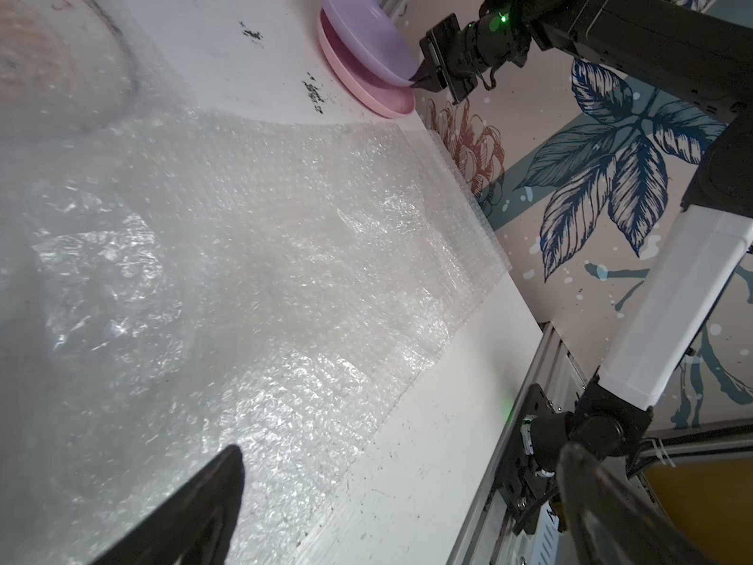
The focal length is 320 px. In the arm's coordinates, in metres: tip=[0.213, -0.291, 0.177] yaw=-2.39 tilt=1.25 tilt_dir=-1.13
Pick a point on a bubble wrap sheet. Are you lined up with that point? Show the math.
Bubble wrap sheet: pixel (214, 280)
Where the gripper would land if it went straight down: (219, 499)
Offset right in the image ≈ -0.047 m
Offset up in the image ≈ 0.126 m
Image right, in the arm's axes = (cos(yaw), sin(yaw)) = (cos(-2.39), sin(-2.39)) = (-0.731, -0.683)
Image up, in the arm's axes = (-sin(yaw), cos(yaw)) = (0.683, -0.731)
Move = offset right × image right + offset up × image up = -0.047 × (-0.731, -0.683) + 0.126 × (0.683, -0.731) = (0.120, -0.060) m
Goal = tip + move = (0.213, -0.291) + (0.120, -0.060) = (0.333, -0.351) m
Distance to move = √(0.120² + (-0.060)²) = 0.134 m
Lined up (within 0.02 m)? 0.134 ≥ 0.02, so no
